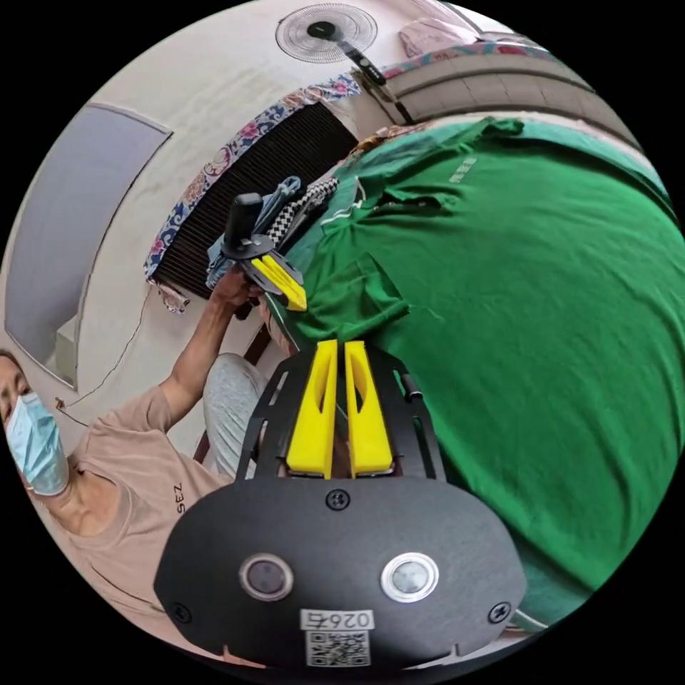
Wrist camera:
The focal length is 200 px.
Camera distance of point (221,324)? roughly 37.6 cm
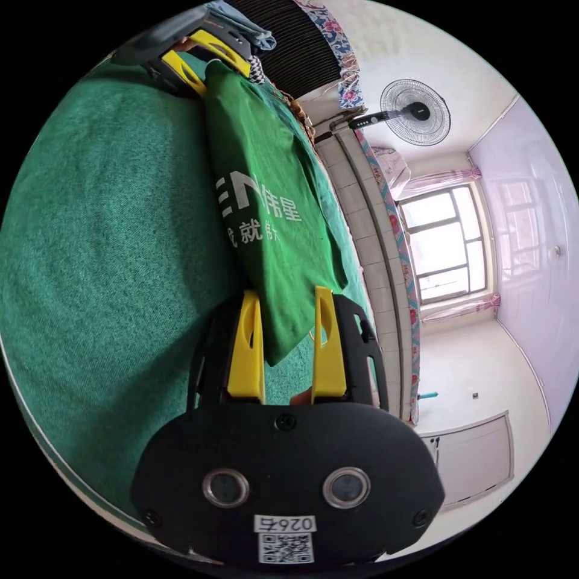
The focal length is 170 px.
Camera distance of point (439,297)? roughly 257.8 cm
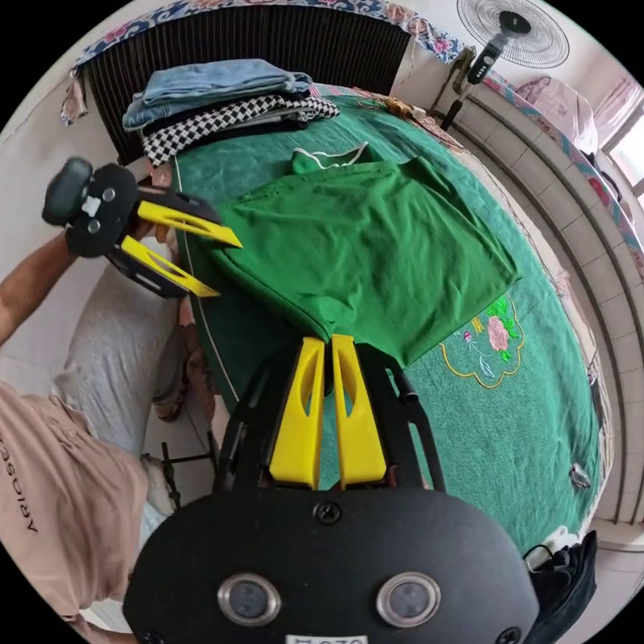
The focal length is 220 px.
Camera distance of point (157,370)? roughly 32.3 cm
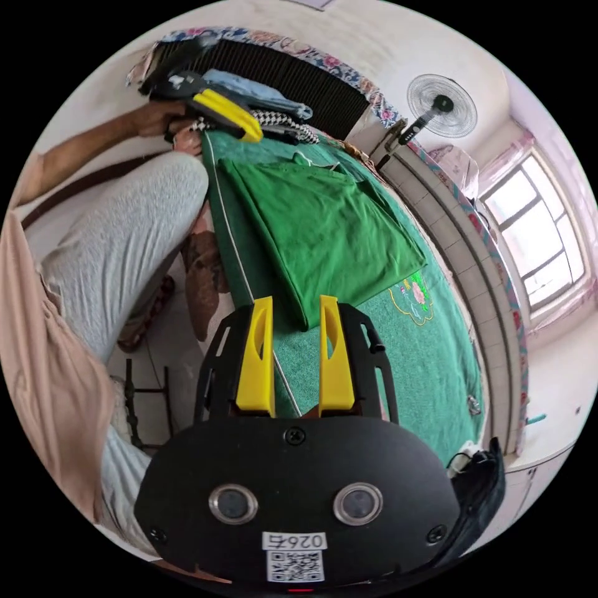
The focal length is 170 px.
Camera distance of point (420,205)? roughly 115.8 cm
